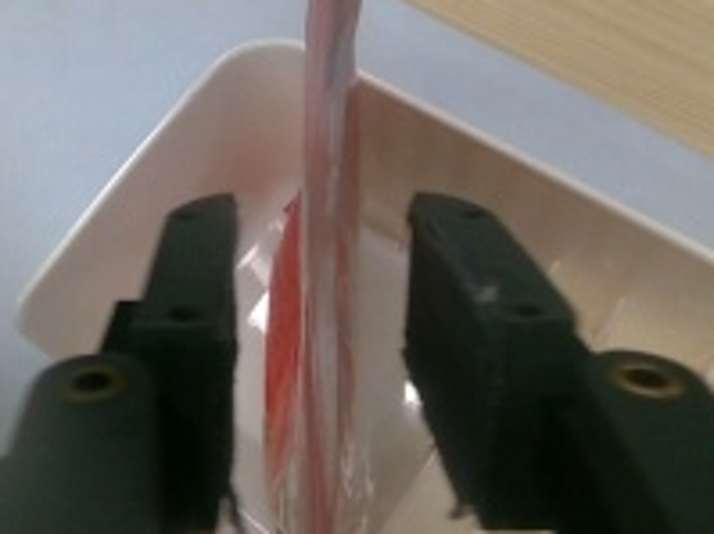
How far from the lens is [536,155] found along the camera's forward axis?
13.27 inches

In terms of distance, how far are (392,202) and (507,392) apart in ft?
0.716

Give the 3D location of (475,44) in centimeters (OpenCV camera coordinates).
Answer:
(5.2, -10.1, 35.5)

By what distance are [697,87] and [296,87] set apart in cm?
20.1

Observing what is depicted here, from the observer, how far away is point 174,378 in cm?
7.8

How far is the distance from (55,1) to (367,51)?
6.36 inches

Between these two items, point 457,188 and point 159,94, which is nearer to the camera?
point 457,188

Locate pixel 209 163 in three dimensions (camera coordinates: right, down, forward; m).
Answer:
(-0.052, -0.037, 0.270)

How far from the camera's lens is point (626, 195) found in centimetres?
33.0

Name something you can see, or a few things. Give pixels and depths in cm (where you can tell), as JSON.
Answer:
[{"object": "bag", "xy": [342, 51]}, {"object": "tray", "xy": [109, 241], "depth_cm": 24.1}]

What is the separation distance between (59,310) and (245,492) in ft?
0.324

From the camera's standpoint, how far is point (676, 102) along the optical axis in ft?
1.194

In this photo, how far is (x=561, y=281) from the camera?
0.866ft

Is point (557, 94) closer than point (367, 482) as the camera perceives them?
No

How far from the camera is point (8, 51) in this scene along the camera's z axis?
36.3 cm

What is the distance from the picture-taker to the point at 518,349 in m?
0.078

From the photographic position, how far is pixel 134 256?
257 millimetres

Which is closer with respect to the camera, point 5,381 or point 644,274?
point 644,274
